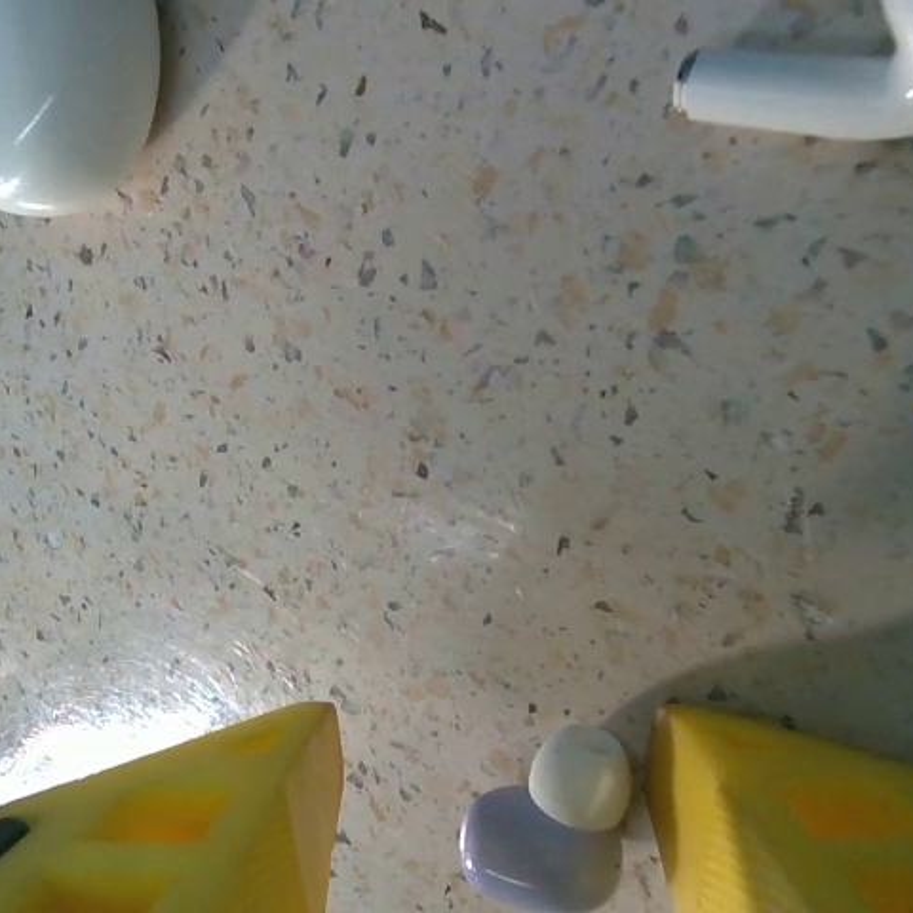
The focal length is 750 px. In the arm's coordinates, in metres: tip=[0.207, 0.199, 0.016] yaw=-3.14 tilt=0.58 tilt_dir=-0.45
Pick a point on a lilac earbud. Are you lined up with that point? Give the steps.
Lilac earbud: at (544, 847)
Going straight down, the gripper lands at: (531, 706)
Error right in the picture ≈ 0.008 m
Error up in the picture ≈ -0.012 m
Picture right, in the arm's axes = (cos(yaw), sin(yaw)) = (cos(-3.14), sin(-3.14)) = (-1.000, -0.002)
Picture up, in the arm's axes = (-sin(yaw), cos(yaw)) = (0.002, -1.000)
Move = error right × picture right + error up × picture up = 0.008 × (-1.000, -0.002) + (-0.012) × (0.002, -1.000) = (-0.008, 0.012) m
Goal = tip + move = (0.207, 0.199) + (-0.008, 0.012) = (0.199, 0.211) m
Length of the move = √((-0.008)² + 0.012²) = 0.014 m
Lined up (within 0.02 m)? 0.014 < 0.02, so yes
